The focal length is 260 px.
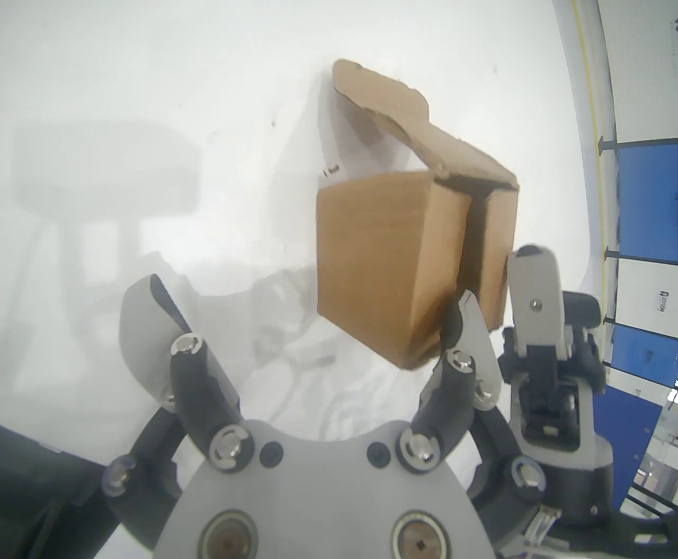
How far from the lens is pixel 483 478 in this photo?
0.230 ft

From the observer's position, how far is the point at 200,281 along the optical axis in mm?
132

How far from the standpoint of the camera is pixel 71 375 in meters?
0.111

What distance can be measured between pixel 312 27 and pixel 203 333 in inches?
7.21

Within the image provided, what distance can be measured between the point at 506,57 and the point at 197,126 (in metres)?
0.312

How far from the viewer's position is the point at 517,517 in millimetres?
56

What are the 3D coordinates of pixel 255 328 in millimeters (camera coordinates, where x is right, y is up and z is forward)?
(-45, -30, 153)

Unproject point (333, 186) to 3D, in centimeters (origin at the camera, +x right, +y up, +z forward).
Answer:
(0.2, 5.2, 14.3)

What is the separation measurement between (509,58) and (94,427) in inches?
17.62

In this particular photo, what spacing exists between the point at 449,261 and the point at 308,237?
0.084 m

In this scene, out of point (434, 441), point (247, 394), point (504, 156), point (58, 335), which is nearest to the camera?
point (434, 441)

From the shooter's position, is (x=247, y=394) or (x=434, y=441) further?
(x=247, y=394)

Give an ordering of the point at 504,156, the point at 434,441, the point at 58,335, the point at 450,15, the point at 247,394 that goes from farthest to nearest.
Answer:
the point at 504,156 > the point at 450,15 > the point at 247,394 > the point at 58,335 > the point at 434,441

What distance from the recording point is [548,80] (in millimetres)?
288

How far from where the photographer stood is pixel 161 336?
86 millimetres

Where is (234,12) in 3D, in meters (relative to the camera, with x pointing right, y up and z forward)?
(-0.047, 0.132, 0.116)

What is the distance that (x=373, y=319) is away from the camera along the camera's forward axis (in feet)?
0.412

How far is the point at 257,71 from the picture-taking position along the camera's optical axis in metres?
0.127

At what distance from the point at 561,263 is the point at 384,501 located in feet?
1.710

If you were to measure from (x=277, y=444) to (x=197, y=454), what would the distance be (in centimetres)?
13.3

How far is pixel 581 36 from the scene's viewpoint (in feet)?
2.419

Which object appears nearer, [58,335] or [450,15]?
[58,335]

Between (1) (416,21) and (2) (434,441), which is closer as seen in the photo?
(2) (434,441)
